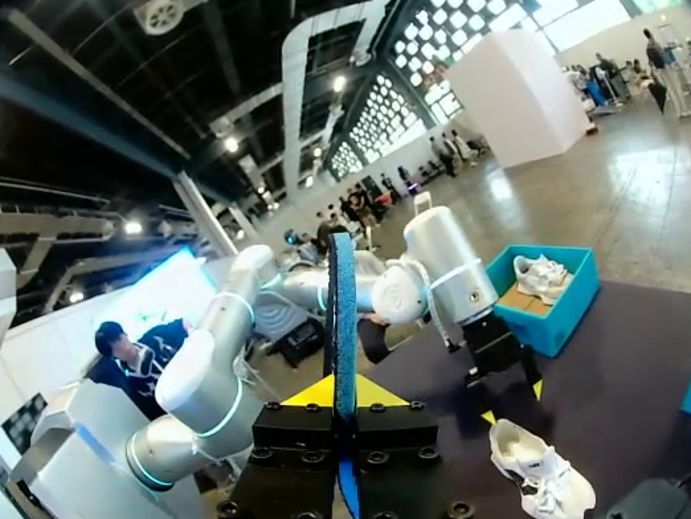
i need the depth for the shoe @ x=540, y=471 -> Approx. 276 mm
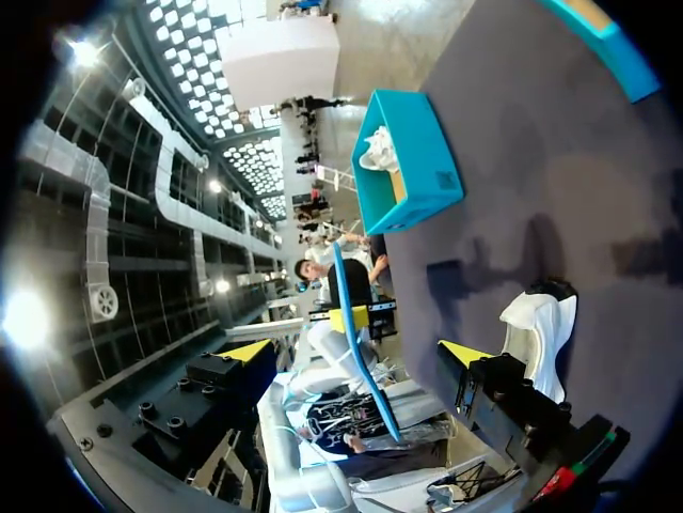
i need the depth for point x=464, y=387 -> Approx. 74 mm
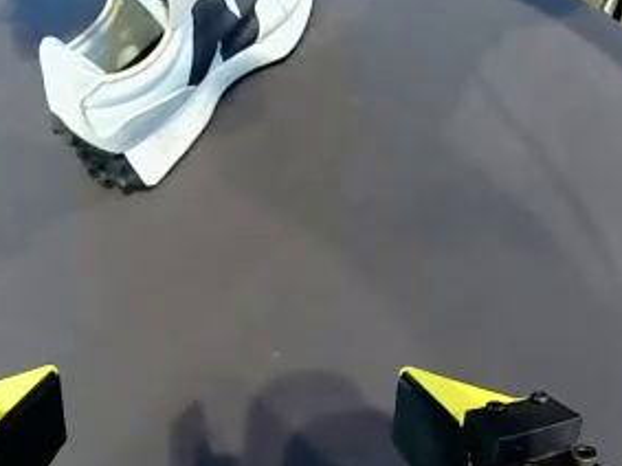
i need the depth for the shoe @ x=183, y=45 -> Approx. 278 mm
